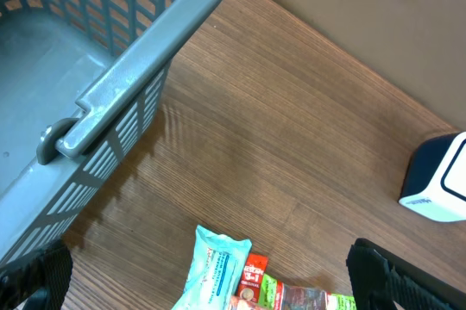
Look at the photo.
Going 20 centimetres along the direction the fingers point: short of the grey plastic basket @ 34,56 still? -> Yes.
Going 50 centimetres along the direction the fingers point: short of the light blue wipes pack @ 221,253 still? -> No.
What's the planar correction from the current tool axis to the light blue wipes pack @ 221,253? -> Right 0.014 metres; down 0.207 metres.
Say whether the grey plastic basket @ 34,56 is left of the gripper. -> Yes.
